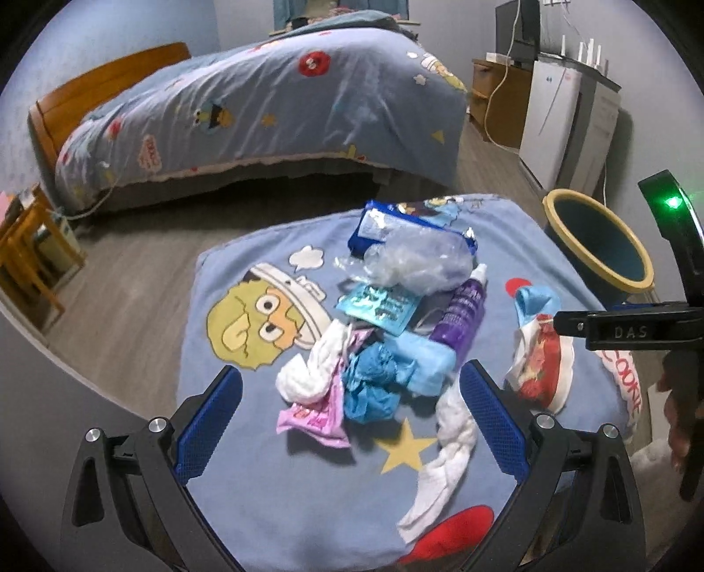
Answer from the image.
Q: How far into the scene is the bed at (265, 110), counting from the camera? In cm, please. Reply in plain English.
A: From where the picture was taken, the bed at (265, 110) is about 54.7 centimeters away.
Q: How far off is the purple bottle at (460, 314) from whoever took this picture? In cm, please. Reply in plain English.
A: The purple bottle at (460, 314) sits 24.3 centimeters from the camera.
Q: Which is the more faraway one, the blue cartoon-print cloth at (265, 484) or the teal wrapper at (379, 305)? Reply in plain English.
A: From the camera's viewpoint, the farther of the blue cartoon-print cloth at (265, 484) and the teal wrapper at (379, 305) is the teal wrapper.
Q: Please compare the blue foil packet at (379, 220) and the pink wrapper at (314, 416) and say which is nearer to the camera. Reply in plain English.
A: The blue foil packet at (379, 220) and the pink wrapper at (314, 416) differ in depth, and the closer of them is the pink wrapper.
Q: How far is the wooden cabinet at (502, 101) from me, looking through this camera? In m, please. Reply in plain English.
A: The wooden cabinet at (502, 101) appears at a camera distance of 1.024 meters.
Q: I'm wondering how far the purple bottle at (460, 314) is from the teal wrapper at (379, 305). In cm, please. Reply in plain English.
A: The straight-line distance between the teal wrapper at (379, 305) and the purple bottle at (460, 314) is 7.9 centimeters.
